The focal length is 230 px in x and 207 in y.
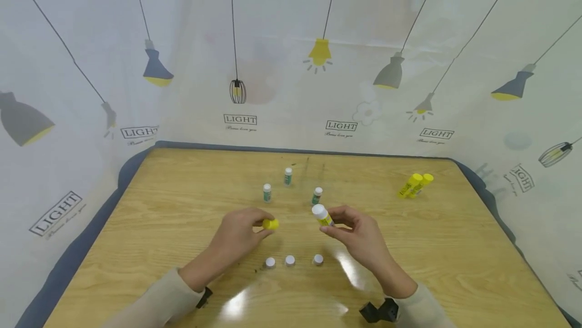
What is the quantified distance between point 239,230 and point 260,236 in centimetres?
7.0

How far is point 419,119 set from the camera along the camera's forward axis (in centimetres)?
65.2

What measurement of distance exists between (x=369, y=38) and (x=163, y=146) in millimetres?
663

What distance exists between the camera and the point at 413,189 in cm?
61.1

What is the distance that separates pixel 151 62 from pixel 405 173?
75.2 centimetres

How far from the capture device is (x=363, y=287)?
0.478m

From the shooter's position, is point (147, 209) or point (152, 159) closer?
point (147, 209)

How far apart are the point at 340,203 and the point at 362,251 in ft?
0.820

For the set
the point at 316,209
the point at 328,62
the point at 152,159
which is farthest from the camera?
the point at 152,159

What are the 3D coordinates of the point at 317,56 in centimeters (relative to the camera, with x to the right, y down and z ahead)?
(6.2, -27.3, 52.3)

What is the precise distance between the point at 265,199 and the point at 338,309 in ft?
0.987

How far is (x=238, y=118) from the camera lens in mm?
644

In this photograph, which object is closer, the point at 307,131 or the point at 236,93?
the point at 236,93

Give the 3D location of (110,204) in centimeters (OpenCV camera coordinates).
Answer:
(-44.8, 11.2, 56.7)

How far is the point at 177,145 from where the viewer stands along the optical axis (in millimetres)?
717

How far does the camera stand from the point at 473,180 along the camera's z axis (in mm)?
706

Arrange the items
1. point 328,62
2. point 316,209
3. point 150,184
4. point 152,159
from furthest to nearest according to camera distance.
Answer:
point 152,159, point 150,184, point 328,62, point 316,209

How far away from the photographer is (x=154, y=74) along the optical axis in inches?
19.72

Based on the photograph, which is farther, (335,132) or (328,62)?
(335,132)

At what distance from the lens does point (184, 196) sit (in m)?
0.598

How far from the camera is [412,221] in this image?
599 mm

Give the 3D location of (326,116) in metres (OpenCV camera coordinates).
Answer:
(0.105, -0.151, 0.656)

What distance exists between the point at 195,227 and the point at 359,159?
53.2 cm
